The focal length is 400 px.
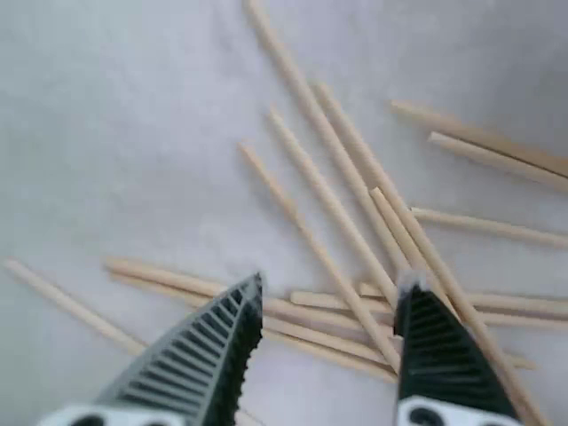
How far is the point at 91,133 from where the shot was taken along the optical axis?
0.150 m

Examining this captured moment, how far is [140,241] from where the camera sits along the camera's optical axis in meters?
0.162

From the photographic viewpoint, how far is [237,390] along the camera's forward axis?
0.334 ft

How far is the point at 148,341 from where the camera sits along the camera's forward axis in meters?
0.175

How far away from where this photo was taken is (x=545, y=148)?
15.1 centimetres

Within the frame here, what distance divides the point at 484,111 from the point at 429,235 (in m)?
0.050

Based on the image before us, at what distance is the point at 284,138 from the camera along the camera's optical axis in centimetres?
15.0

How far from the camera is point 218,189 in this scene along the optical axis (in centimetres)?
15.6

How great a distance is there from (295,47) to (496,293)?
12.7cm

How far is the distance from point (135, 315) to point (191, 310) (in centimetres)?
2.4

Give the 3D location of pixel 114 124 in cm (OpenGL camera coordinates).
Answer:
(-5.9, 3.1, -14.9)

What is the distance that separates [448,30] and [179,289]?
0.141 m

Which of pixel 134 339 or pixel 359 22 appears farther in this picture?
pixel 134 339

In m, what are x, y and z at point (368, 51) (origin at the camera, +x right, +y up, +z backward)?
(0.033, 0.055, -0.142)

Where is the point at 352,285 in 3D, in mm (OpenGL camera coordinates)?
(32, -32, -166)

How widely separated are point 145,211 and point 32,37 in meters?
0.072

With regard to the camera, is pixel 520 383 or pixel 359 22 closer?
pixel 359 22

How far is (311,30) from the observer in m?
0.140

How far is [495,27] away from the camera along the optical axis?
14.0 centimetres
